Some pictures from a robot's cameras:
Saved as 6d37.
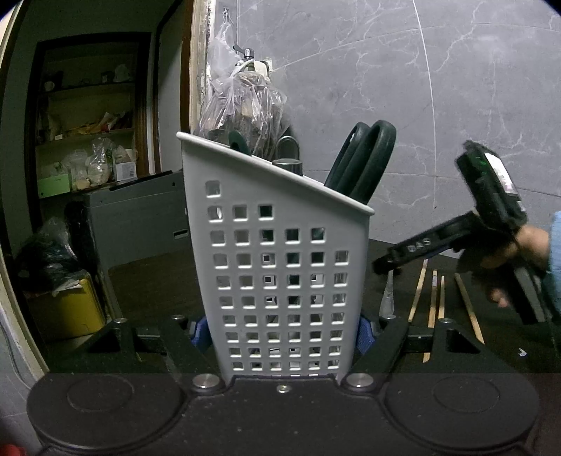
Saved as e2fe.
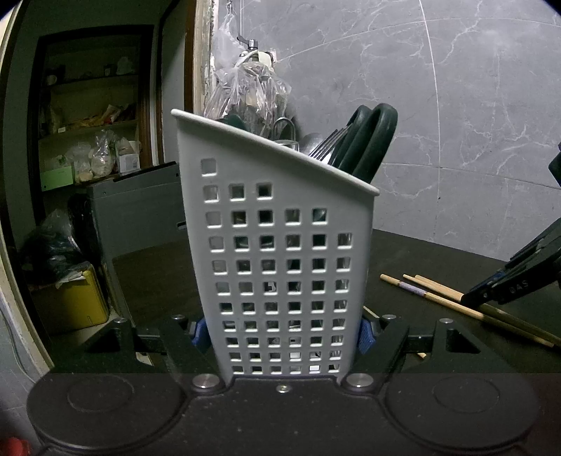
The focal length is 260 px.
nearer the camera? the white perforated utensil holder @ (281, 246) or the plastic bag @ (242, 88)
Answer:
the white perforated utensil holder
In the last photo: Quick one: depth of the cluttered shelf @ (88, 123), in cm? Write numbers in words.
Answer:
one hundred thirty centimetres
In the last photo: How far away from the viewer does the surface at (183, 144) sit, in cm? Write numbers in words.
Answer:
seven centimetres
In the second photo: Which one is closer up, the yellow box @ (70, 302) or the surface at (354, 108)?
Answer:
the surface at (354, 108)
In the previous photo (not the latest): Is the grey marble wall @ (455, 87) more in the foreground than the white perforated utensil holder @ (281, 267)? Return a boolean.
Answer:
false
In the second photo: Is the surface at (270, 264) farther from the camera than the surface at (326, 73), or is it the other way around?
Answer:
the surface at (326, 73)
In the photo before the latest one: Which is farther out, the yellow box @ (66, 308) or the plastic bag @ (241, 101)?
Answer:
the yellow box
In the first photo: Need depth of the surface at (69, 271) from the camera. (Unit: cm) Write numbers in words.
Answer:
one hundred eleven centimetres
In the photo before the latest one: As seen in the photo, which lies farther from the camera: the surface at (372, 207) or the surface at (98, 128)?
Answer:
the surface at (98, 128)
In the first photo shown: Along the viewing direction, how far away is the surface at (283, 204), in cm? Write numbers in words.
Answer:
eight centimetres
